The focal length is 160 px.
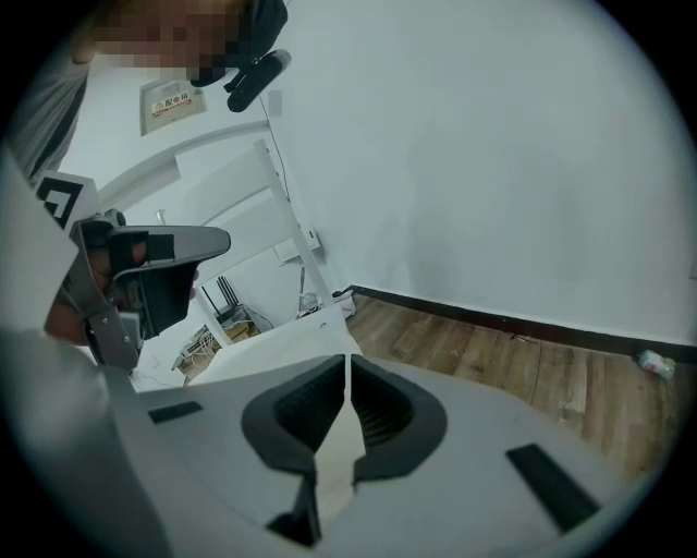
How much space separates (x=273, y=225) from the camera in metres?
0.326

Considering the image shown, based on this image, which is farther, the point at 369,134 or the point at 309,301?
the point at 309,301

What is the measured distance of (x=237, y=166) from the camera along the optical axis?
0.905ft

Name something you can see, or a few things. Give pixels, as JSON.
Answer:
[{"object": "plain white wall", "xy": [491, 143]}]

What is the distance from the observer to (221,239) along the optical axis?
0.123m

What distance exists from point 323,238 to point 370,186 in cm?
55.9

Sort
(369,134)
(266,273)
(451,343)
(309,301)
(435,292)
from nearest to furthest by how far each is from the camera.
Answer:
(369,134)
(451,343)
(435,292)
(266,273)
(309,301)

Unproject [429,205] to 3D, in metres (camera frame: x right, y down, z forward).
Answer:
(0.288, -0.261, 0.527)

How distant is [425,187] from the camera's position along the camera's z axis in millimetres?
505

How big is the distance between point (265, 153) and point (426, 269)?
69.4cm

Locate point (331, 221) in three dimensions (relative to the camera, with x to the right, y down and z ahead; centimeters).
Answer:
(-10.9, -35.7, 100.1)

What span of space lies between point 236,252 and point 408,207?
595 millimetres

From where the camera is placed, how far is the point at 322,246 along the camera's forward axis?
3.812ft

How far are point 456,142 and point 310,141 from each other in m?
0.765

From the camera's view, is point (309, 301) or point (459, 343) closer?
point (459, 343)

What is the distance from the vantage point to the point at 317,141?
72.6cm

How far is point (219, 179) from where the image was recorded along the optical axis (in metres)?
0.276

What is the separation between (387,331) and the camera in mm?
816
